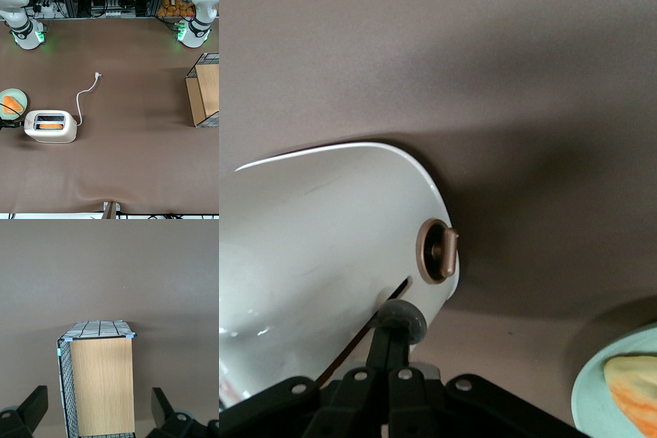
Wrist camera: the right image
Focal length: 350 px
Which has more distance from the camera: the grey toaster button at (401, 320) or the bronze round dial at (438, 252)?

The bronze round dial is further.

If I'm looking through this camera, how far away is the point at (237, 305)?

Around 12.3 centimeters.

Verify: the point at (300, 145) has smaller depth from the camera than the point at (342, 203). Reply YES or NO.

NO

